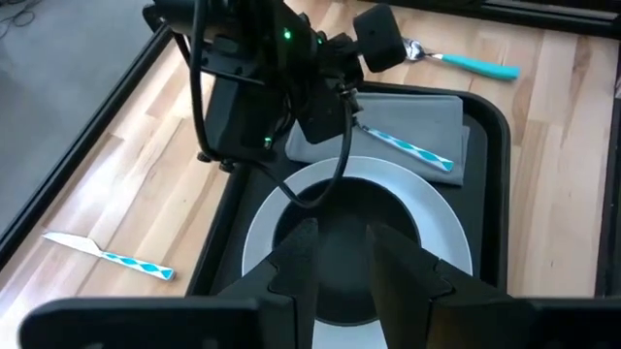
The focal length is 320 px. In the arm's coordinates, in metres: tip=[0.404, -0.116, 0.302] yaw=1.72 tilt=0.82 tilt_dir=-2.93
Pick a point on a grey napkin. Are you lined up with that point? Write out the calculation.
Grey napkin: at (421, 119)
Where the gripper would land, going straight down: (341, 300)
Gap right in the image ≈ 0.122 m
Gap up in the image ≈ 0.239 m
Image right, in the arm's axes = (cos(yaw), sin(yaw)) = (cos(1.72), sin(1.72)) = (-0.149, 0.989)
Image up, in the arm's axes = (-sin(yaw), cos(yaw)) = (-0.989, -0.149)
Move = gap right · image right + gap up · image up = 0.122 · (-0.149, 0.989) + 0.239 · (-0.989, -0.149) = (-0.255, 0.085) m
New position = tip + move = (0.404, -0.116) + (-0.255, 0.085) = (0.149, -0.031) m
Length of the move = √((-0.255)² + 0.085²) = 0.269 m
Lined up (within 0.02 m)? 0.269 ≥ 0.02, so no
